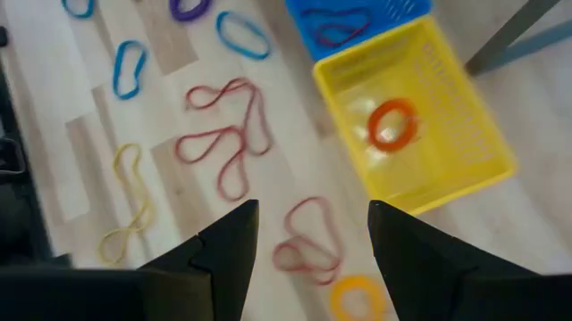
### Is the gap between the fingertips and the yellow basket at 402,65 smaller than 460 mm?
yes

### In your own frame, how far and which ways do you need to move to touch the blue basket at 388,13? Use millimetres.
99 mm right, 95 mm up, 250 mm forward

